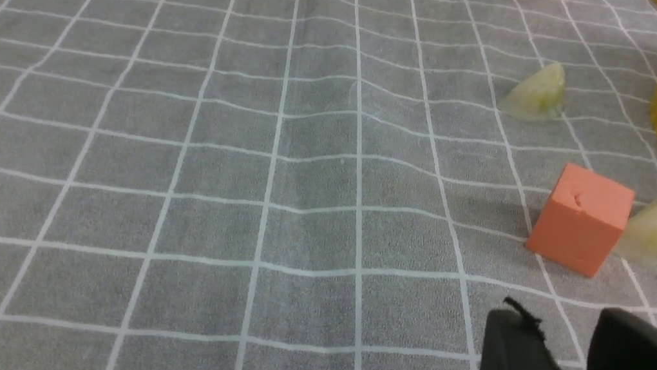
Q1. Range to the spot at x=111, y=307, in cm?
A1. 23.8

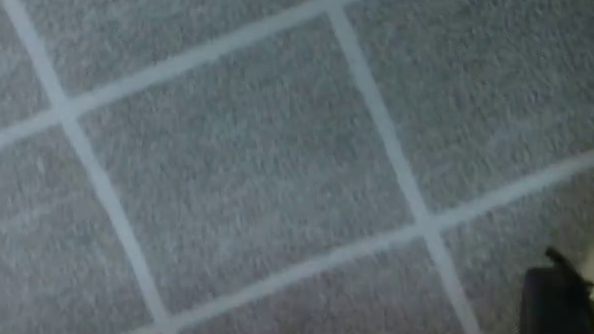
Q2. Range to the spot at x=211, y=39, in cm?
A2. 14.7

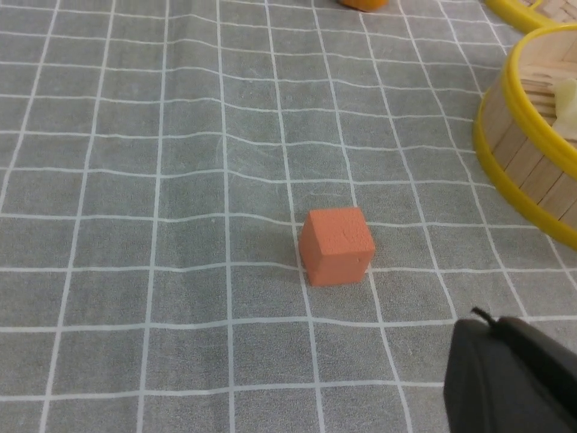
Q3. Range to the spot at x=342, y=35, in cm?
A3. 52.7

